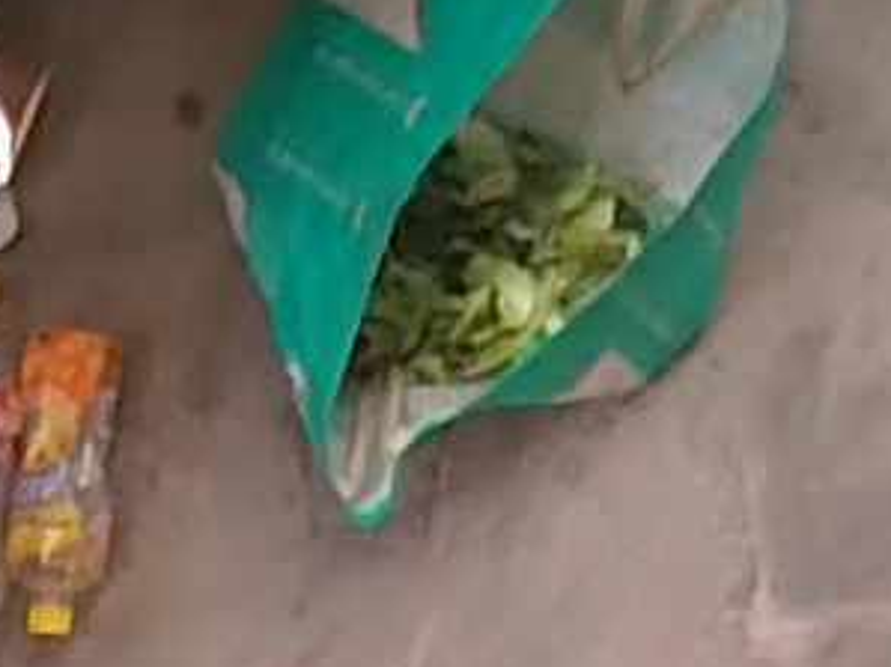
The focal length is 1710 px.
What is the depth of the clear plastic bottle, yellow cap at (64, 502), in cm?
121.0
